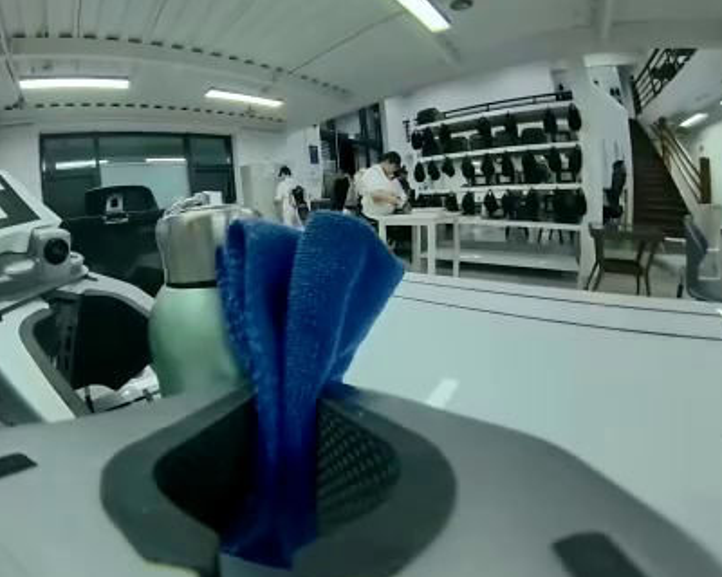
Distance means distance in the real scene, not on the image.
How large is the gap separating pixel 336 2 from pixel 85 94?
3439 millimetres

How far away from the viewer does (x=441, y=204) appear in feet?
10.872

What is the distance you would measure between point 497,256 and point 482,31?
2675mm

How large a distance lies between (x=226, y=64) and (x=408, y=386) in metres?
3.672

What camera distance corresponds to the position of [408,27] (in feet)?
7.318

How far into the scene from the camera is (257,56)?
2.361 metres

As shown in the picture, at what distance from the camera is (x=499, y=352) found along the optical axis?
24.8 cm

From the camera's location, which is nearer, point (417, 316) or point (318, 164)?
point (417, 316)

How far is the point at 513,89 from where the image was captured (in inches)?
214.86

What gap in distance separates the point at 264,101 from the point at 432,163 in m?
2.424

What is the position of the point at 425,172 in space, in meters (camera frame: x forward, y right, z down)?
(3.302, 0.856, -1.434)

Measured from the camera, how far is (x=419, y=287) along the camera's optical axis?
16.63 inches

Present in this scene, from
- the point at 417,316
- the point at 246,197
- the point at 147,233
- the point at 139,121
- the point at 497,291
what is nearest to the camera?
the point at 417,316

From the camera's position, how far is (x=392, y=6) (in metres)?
1.727

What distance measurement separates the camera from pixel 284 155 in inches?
194.80

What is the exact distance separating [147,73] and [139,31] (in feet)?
2.948

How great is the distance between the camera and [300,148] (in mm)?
5171

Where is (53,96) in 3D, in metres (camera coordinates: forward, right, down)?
(1.478, -3.804, -2.410)

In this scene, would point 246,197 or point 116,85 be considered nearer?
point 116,85

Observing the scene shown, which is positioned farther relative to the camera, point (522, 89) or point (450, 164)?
point (522, 89)

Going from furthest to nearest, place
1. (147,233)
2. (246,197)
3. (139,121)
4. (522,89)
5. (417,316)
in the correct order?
(522,89), (246,197), (139,121), (147,233), (417,316)

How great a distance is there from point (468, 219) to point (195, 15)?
3.551 m

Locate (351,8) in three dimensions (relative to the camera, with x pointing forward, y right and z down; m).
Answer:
(1.812, 0.085, -2.619)
